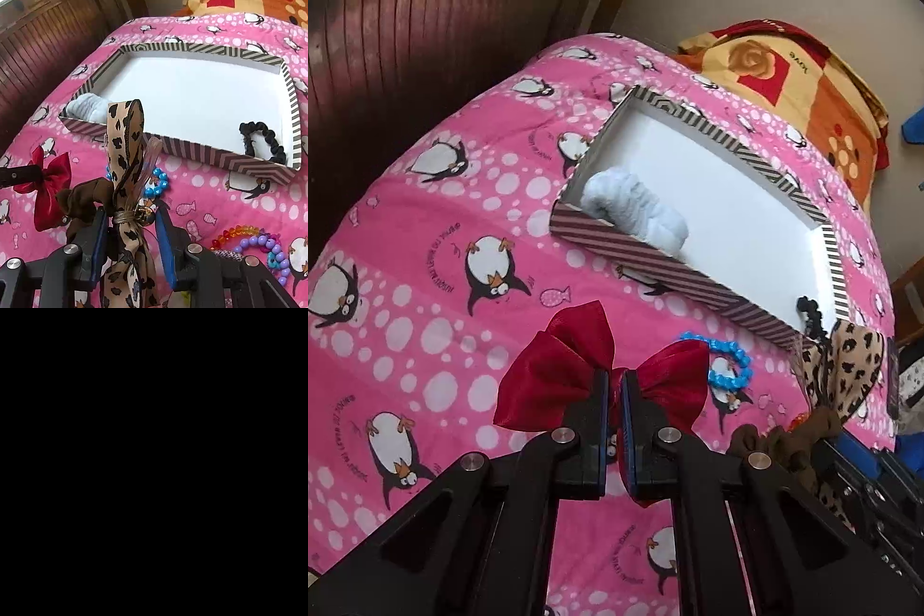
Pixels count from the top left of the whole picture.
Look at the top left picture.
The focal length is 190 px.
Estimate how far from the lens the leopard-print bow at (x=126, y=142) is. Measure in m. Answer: 0.11 meters
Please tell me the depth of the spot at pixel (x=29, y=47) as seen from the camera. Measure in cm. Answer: 39 centimeters
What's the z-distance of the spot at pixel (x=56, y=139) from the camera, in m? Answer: 0.29 meters
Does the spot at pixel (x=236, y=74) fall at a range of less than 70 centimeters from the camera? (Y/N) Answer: Y
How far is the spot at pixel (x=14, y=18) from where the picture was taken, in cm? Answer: 31 centimeters
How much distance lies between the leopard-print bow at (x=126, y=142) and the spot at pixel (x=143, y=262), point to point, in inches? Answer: 3 inches
